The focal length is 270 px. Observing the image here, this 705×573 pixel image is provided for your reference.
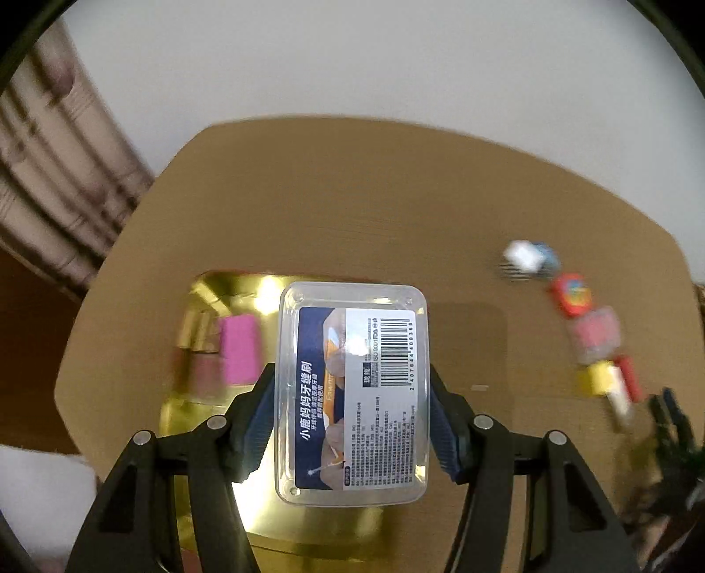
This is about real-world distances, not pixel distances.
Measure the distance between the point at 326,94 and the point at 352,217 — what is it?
0.856ft

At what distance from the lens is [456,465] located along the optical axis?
2.55 inches

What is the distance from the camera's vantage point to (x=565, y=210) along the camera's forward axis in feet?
0.907

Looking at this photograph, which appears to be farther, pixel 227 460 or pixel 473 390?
pixel 473 390

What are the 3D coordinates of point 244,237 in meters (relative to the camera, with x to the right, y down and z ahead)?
(-0.110, -0.064, 0.262)

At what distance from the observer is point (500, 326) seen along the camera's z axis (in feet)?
0.704

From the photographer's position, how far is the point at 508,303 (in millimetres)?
223

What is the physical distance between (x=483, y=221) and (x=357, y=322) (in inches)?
9.29

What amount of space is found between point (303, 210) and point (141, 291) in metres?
0.204

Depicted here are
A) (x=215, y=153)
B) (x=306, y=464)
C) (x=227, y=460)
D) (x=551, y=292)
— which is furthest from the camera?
(x=215, y=153)

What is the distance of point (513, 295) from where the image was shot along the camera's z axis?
0.226 m

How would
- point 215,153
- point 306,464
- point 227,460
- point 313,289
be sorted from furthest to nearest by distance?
point 215,153, point 313,289, point 306,464, point 227,460

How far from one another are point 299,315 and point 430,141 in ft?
1.156

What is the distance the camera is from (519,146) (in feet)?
1.109

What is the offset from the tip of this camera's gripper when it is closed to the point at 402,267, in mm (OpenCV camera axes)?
(48, -63, 112)

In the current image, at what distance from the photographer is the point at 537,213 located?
27.1 centimetres

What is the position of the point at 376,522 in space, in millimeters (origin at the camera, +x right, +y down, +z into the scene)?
(20, 168, 153)

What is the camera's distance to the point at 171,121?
0.397m

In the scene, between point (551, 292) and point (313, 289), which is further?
point (551, 292)

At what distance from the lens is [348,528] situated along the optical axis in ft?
0.495

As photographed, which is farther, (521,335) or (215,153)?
(215,153)

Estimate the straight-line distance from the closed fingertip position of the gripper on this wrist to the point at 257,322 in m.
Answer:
0.109

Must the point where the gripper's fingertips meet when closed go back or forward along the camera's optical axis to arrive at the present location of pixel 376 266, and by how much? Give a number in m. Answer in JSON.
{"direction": "forward", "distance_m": 0.114}

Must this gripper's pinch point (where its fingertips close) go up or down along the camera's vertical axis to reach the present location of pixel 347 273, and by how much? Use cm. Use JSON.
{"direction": "up", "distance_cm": 5.7}

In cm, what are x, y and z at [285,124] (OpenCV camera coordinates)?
(-10.6, -28.2, 36.5)

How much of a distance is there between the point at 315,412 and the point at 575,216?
408 millimetres

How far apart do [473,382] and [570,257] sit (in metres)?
0.209
